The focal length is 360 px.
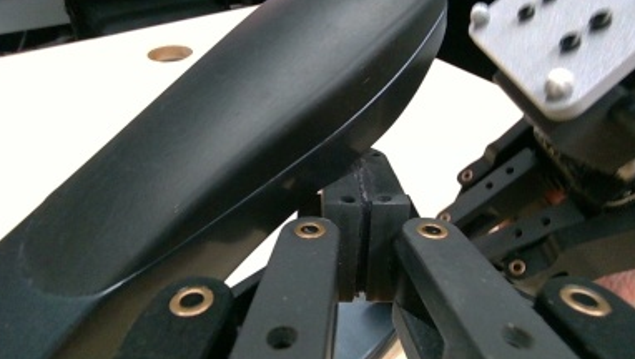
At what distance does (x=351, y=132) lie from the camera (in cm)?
8.5

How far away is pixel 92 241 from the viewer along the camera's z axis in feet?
0.254

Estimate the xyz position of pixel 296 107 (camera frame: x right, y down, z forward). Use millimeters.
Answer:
(-4, -16, 78)

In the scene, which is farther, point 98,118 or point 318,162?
point 98,118

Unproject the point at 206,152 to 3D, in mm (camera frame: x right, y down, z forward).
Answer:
(-24, -6, 78)

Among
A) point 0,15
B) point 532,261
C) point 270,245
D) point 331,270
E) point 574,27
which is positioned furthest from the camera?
point 0,15

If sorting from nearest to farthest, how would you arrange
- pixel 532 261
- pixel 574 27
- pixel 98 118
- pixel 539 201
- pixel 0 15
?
pixel 574 27, pixel 532 261, pixel 539 201, pixel 98 118, pixel 0 15

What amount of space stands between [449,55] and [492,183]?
3.562ft

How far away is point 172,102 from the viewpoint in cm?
8.6

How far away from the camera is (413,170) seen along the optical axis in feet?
0.917

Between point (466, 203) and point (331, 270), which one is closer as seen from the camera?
point (331, 270)

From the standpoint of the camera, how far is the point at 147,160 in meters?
0.081

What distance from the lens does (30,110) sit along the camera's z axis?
30.9 cm

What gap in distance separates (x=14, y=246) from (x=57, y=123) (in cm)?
26.8

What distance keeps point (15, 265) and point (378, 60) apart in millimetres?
91

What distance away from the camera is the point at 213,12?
1.111 metres

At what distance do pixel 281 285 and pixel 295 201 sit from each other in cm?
2.9

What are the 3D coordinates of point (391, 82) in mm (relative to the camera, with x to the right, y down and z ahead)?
(18, -23, 85)

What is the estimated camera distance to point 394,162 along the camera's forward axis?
0.937ft

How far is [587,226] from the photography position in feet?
0.362

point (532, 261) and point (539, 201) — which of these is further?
point (539, 201)

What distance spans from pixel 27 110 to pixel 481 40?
0.358 m
